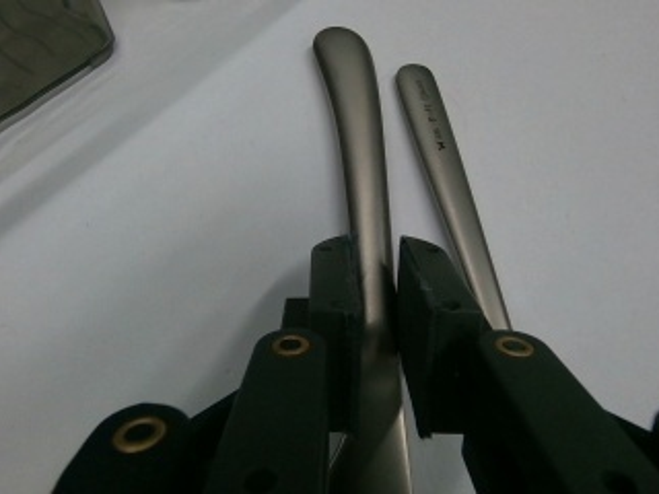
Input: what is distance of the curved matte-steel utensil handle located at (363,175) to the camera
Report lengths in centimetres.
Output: 12.4 centimeters
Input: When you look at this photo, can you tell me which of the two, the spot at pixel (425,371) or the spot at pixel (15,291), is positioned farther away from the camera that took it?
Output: the spot at pixel (15,291)
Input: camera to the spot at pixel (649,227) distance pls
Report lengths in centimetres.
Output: 12.7 centimeters
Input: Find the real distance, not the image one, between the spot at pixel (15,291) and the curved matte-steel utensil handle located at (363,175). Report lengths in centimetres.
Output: 9.4 centimeters
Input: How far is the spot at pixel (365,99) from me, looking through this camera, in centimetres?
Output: 14.1 centimeters
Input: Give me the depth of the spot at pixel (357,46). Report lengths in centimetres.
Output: 15.1 centimeters
